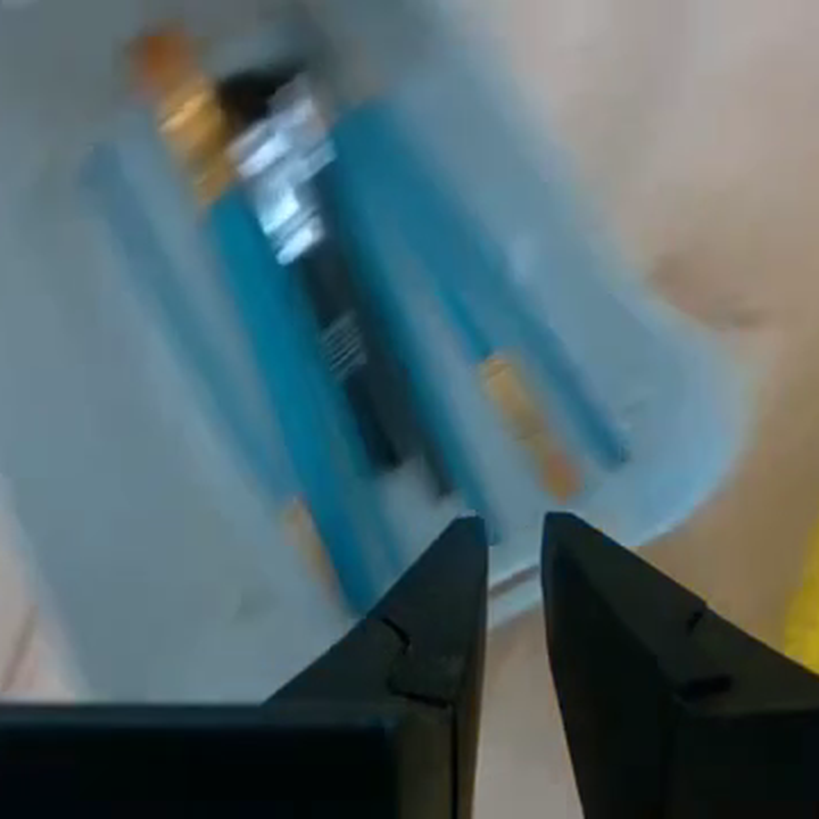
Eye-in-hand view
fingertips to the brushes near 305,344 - Left by 5 cm, up by 0 cm, forward by 11 cm
